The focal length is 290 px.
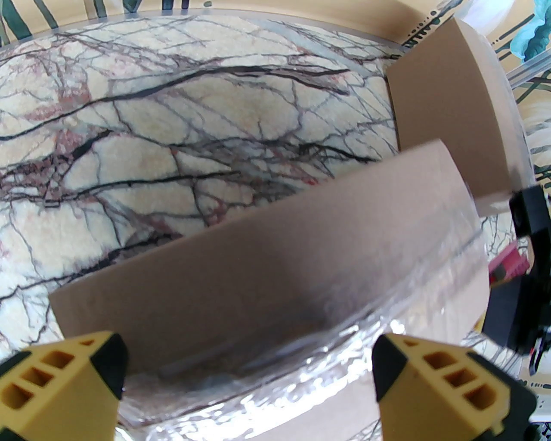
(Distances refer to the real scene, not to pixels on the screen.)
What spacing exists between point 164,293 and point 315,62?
1.138 feet

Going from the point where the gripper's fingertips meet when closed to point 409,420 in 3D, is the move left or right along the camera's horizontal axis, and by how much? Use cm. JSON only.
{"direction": "right", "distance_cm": 5.4}

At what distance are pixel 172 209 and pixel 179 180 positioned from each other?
0.095 feet

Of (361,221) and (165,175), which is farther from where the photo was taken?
(165,175)

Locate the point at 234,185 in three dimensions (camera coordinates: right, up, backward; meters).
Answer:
(-0.016, 0.026, -0.286)

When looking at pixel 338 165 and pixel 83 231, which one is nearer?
pixel 83 231

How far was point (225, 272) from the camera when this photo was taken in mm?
122

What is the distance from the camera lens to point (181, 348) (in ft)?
0.36

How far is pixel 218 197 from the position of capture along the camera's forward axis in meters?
0.28

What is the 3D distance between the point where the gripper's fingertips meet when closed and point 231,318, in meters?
0.03

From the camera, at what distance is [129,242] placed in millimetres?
253

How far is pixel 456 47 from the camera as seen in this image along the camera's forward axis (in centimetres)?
21.6

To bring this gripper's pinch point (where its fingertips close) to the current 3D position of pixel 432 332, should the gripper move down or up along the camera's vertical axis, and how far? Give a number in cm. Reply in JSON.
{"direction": "down", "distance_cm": 2.4}

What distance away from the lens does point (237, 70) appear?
30.9cm

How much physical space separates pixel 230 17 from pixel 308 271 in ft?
1.17

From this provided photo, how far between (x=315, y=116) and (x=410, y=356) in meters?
0.30

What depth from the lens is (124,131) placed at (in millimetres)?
267

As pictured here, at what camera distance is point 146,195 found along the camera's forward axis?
26.4 centimetres

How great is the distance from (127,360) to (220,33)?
0.36m

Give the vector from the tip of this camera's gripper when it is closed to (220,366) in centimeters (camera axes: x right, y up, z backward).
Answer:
(-0.7, -2.1, -1.8)

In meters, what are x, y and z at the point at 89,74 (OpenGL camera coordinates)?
(-0.188, 0.160, -0.266)

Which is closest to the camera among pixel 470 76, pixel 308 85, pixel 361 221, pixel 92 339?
pixel 92 339

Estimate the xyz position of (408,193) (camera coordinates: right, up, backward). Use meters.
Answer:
(0.083, 0.009, -0.134)

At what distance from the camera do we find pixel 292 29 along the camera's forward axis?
1.124 ft

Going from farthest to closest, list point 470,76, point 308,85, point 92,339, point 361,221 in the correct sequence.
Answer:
point 308,85 > point 470,76 > point 361,221 > point 92,339

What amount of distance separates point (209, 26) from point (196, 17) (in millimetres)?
27

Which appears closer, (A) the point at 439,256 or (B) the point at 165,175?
(A) the point at 439,256
